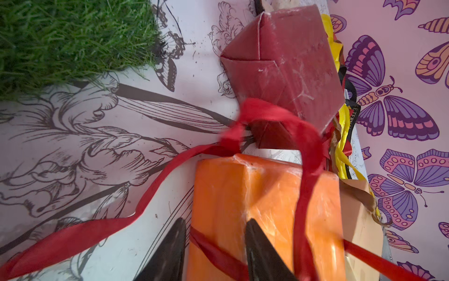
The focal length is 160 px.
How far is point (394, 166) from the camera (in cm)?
49.3
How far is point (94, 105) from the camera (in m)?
0.124
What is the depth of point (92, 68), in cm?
11.8
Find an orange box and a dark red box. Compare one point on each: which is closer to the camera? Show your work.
Orange box: at (245, 186), depth ≈ 10.1 cm
Dark red box: at (278, 61), depth ≈ 15.2 cm
Comparison: 10.1 < 15.2
Closer: orange box
